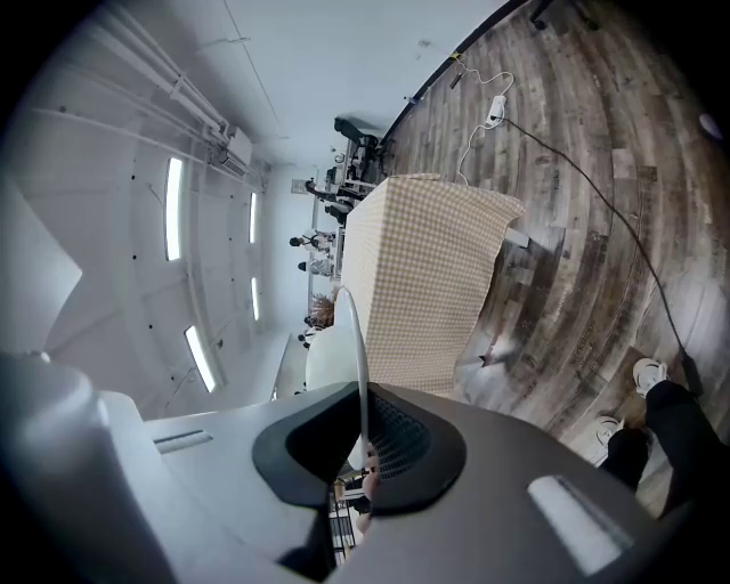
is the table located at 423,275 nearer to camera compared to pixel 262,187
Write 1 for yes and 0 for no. 1
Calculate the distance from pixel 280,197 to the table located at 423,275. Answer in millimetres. 5621
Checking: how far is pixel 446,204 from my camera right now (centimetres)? 46.5
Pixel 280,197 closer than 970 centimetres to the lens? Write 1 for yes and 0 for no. 1
